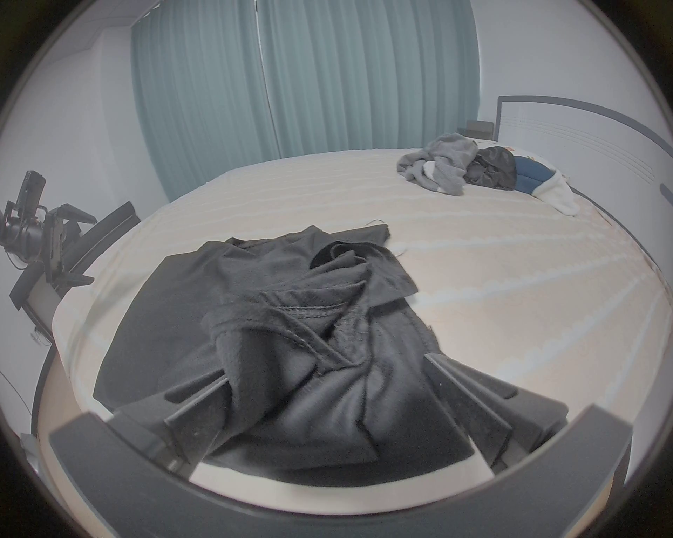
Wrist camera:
what depth is point [359, 308] at
Answer: 124 mm.
what depth is point [474, 322] at
Answer: 121 mm.
what depth is point [375, 366] at
Answer: 103 mm.
